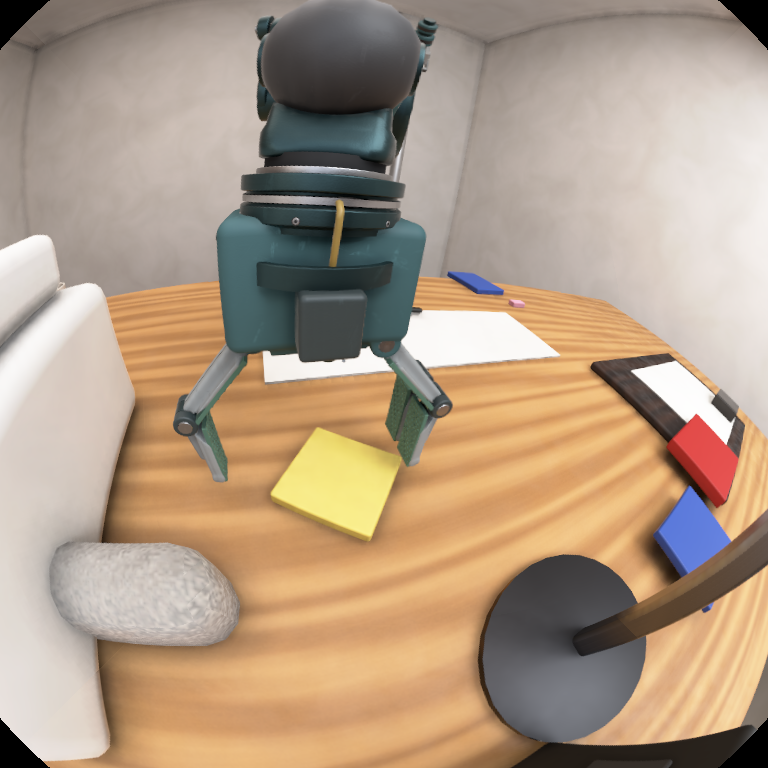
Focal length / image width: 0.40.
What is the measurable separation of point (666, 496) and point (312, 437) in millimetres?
527

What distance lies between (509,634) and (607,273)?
2.095 meters

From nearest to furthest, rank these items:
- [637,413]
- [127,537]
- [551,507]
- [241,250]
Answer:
[241,250] → [127,537] → [551,507] → [637,413]

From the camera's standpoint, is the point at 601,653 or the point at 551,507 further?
the point at 551,507

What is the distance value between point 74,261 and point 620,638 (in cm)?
379.3

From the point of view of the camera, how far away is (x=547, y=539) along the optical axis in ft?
0.856

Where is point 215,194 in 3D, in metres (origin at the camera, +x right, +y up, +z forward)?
(-1.470, 1.653, 2.039)

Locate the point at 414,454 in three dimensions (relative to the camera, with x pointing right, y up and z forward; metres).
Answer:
(0.028, -0.064, 0.272)

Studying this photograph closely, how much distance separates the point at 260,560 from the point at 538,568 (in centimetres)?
24.9

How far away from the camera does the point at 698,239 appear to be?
2.862 feet

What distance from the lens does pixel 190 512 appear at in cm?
23.2

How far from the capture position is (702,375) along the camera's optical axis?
814 mm

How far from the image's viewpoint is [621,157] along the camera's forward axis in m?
1.134

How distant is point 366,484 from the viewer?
0.280m

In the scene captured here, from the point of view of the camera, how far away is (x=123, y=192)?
5.311 ft

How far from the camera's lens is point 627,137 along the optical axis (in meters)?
1.026

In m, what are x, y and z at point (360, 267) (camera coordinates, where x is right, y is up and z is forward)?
(-0.011, 0.054, 0.135)

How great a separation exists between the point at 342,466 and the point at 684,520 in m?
0.449

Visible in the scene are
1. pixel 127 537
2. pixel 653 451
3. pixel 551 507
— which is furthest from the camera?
pixel 653 451

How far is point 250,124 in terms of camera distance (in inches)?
69.14

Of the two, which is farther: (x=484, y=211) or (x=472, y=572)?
(x=484, y=211)

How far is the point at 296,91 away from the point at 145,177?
9.971ft

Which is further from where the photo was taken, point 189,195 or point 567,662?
point 189,195
